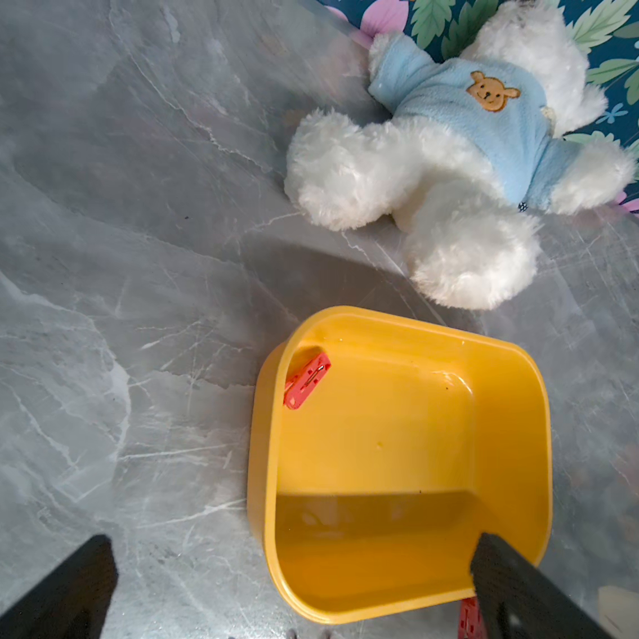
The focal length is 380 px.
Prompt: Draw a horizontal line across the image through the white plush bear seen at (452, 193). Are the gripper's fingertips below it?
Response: yes

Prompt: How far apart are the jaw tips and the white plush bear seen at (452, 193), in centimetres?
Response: approx. 22.5 cm

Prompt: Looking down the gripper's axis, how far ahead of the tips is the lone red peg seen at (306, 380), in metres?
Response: approx. 0.162 m

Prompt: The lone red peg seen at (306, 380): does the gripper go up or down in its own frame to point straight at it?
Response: down

